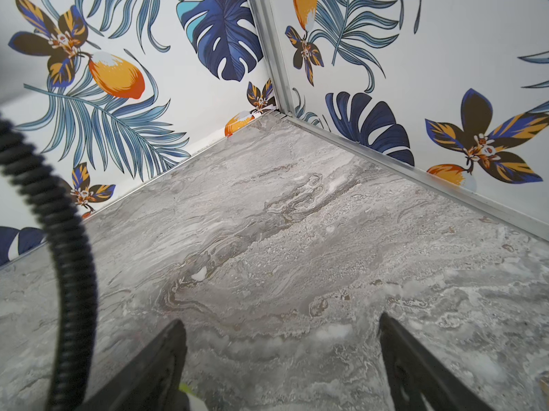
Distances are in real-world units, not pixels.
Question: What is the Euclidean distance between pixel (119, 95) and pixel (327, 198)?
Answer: About 45.7 cm.

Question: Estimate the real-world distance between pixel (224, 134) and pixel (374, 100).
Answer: About 38.1 cm.

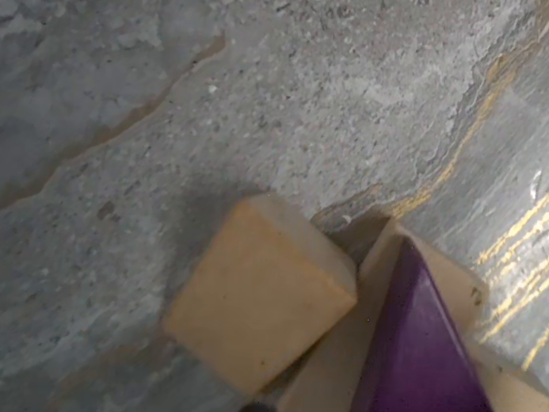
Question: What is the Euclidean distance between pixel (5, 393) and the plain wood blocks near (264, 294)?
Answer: About 7.2 cm.

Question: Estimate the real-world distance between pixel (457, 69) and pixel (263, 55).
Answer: About 5.1 cm.

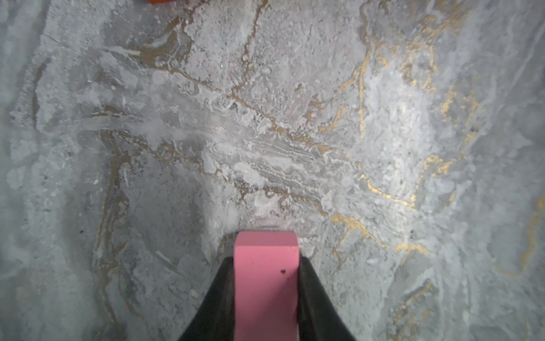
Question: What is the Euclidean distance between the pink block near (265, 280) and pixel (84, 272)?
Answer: About 11.0 cm.

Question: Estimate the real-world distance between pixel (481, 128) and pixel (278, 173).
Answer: About 9.0 cm.

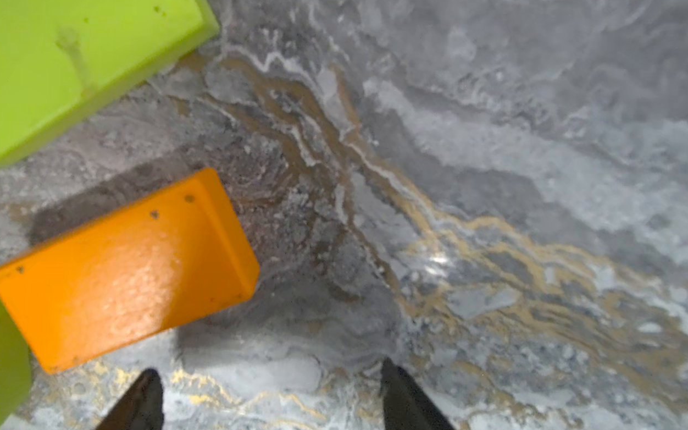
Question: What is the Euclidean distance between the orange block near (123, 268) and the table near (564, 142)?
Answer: About 10.4 cm.

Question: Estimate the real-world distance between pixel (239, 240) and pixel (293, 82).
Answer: About 3.6 cm.

